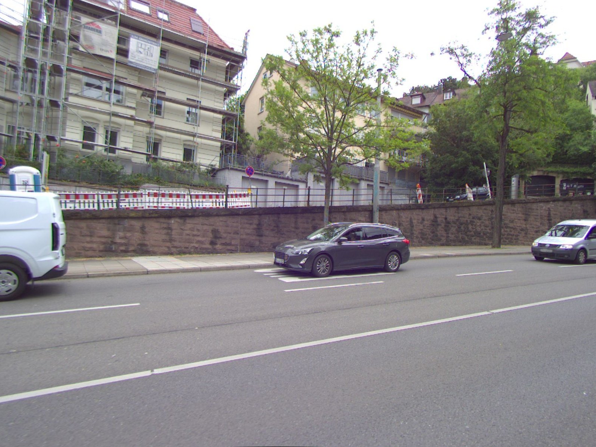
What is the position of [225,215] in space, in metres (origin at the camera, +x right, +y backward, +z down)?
(-3.15, -15.87, -0.34)

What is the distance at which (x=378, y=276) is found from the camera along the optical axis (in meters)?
10.1

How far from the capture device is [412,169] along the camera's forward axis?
40217mm

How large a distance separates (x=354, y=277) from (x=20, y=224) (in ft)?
24.6

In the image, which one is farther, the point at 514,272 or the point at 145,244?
the point at 145,244

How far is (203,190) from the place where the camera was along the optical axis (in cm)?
2433

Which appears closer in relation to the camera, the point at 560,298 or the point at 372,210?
the point at 560,298

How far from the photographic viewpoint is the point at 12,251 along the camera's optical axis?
6.42 meters

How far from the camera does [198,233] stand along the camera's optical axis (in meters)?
15.1

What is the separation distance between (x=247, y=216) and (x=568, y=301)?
11788 millimetres

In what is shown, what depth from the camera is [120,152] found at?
76.4 feet

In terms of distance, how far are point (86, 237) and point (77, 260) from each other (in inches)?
232

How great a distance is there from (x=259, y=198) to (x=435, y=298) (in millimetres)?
20592

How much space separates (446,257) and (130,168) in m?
20.2

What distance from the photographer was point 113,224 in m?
13.3

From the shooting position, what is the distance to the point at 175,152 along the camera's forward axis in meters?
26.0

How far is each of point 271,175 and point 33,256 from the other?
21145 millimetres

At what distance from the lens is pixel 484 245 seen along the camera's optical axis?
69.8 feet

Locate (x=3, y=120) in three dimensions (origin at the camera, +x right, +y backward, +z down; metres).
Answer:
(-17.99, -21.64, -6.05)

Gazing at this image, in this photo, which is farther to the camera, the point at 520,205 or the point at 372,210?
the point at 520,205

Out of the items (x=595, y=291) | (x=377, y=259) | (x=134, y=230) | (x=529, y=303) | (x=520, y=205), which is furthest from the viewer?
(x=520, y=205)

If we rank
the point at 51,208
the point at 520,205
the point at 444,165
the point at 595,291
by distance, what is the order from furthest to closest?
the point at 444,165 > the point at 520,205 > the point at 595,291 > the point at 51,208

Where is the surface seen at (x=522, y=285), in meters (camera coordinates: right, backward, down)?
(5.62, -9.50, 1.50)
